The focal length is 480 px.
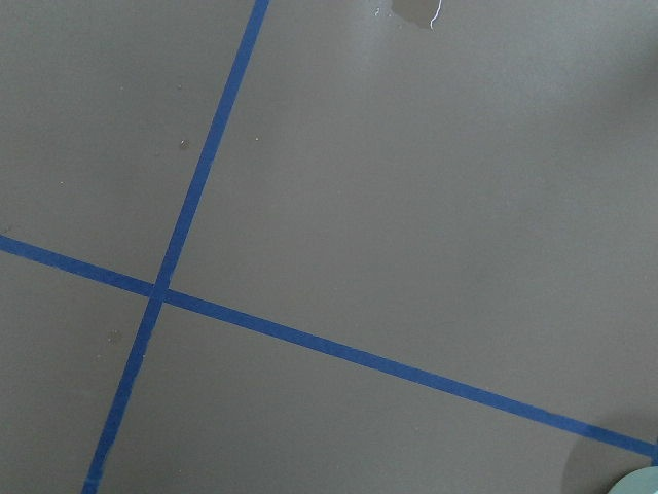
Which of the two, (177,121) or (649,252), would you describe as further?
(649,252)

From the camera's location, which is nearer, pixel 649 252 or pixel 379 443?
pixel 379 443

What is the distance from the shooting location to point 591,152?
375 mm

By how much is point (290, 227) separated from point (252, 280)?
0.047 metres

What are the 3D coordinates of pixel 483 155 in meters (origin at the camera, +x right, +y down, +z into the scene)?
(0.119, -0.072, 0.368)

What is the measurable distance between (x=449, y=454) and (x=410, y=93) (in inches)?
10.75

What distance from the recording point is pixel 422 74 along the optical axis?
36.7 centimetres

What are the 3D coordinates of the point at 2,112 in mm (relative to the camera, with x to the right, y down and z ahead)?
(-234, -98, 340)

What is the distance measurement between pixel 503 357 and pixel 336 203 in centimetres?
17.1

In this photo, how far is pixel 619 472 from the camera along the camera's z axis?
363 millimetres

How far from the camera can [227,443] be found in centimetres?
34.2

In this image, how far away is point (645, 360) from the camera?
37.0cm

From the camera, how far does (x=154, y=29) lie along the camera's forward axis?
35.2 cm

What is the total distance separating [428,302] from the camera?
35.8 centimetres

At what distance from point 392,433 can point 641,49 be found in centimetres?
36.2

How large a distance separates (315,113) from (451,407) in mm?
242

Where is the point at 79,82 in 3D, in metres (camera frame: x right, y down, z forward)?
(-0.181, -0.121, 0.346)

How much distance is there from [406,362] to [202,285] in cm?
16.1

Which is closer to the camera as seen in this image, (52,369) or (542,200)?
(52,369)

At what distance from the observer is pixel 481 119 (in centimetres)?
36.9

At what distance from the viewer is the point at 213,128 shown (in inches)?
13.85
